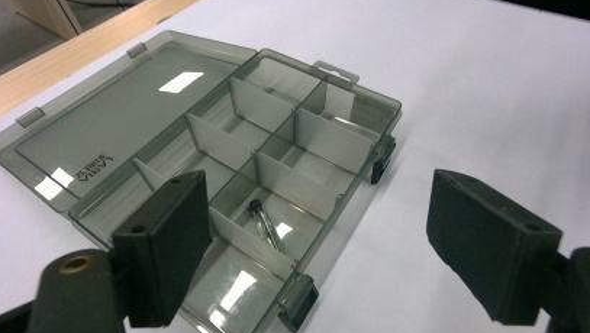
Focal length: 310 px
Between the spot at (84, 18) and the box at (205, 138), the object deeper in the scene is the spot at (84, 18).
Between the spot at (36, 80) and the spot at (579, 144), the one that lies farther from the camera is the spot at (36, 80).
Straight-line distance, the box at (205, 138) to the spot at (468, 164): 20.5 cm.
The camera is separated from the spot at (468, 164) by 24.7 cm.
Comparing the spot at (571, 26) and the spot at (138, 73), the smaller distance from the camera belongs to the spot at (138, 73).
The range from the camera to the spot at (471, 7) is 38.5 cm.
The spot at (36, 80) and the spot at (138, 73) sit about 13.1 cm from each other.
